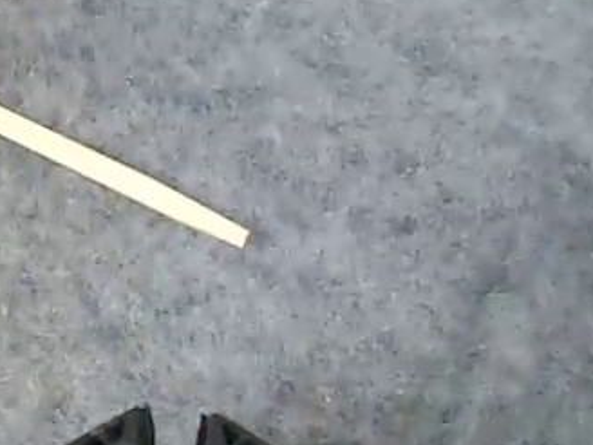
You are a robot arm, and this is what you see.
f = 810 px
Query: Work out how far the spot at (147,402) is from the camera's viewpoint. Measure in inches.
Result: 6.3 inches
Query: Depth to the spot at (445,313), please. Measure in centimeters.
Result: 17.5 centimeters
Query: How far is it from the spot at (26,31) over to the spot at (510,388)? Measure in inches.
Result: 5.3 inches
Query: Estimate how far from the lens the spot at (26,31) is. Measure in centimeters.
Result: 19.1 centimeters
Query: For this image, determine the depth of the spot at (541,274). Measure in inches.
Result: 7.1 inches
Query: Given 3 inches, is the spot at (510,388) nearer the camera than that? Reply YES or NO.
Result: NO
